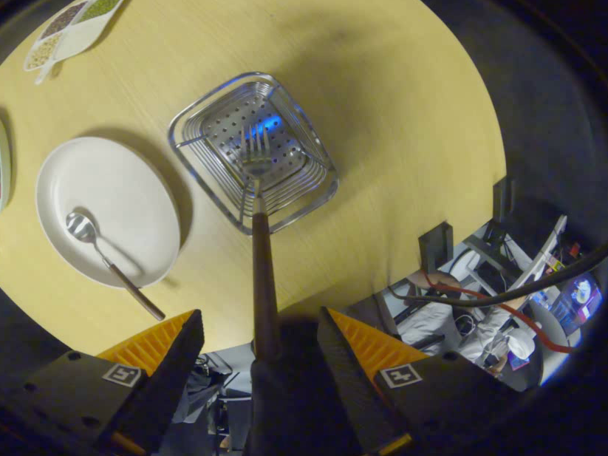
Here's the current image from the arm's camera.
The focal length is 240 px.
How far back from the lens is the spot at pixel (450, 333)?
about 73.6cm
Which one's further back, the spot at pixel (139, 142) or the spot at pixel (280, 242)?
the spot at pixel (280, 242)
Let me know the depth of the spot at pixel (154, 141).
about 19.7cm
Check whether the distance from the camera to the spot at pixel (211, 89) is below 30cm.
yes
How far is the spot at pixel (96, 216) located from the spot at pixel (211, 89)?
about 21.5cm
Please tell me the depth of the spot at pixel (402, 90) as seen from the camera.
about 22.4cm
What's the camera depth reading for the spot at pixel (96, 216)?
about 21.0cm
